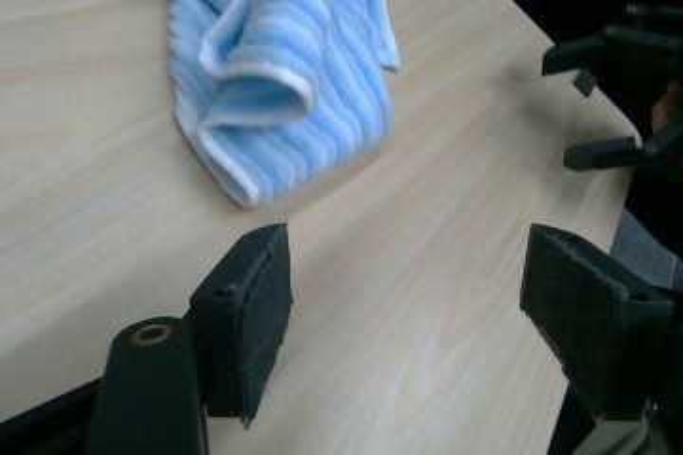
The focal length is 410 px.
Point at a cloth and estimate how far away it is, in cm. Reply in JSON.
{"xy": [279, 90], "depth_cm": 15.1}
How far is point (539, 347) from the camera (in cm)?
21.8
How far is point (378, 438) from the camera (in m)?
0.16
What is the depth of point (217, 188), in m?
0.17
